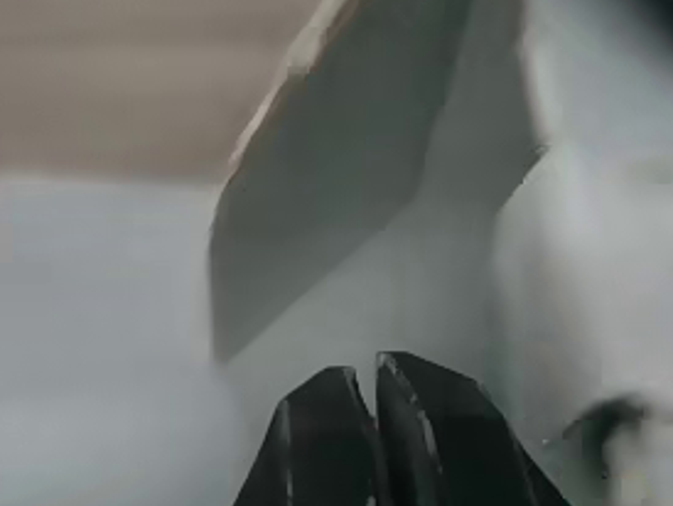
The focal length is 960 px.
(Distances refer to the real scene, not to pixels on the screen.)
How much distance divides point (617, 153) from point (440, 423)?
0.035 meters

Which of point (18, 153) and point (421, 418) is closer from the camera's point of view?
point (421, 418)

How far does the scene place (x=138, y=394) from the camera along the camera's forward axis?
0.525 ft

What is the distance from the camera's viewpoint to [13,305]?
168mm

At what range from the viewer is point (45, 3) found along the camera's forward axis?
0.215 m

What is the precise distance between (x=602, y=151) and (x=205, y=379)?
0.088 m

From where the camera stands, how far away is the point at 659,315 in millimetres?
85

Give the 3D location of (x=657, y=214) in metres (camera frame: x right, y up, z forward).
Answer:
(0.030, 0.003, 0.093)

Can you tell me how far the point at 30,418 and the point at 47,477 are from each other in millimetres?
11

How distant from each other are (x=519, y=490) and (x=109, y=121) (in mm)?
143

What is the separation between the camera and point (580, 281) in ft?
0.282

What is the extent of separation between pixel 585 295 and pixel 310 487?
0.031 meters

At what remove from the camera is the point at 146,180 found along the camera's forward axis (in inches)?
7.37

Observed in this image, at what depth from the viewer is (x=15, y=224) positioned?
0.178 m

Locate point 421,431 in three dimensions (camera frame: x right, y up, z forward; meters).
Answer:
(0.007, -0.015, 0.078)

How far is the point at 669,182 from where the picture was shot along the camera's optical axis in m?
0.096

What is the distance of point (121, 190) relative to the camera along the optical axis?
18.5 cm

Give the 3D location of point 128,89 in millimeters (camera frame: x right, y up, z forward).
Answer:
(-44, 33, 201)

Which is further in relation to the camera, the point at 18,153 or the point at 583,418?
the point at 18,153

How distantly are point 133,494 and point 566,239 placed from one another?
3.55 inches
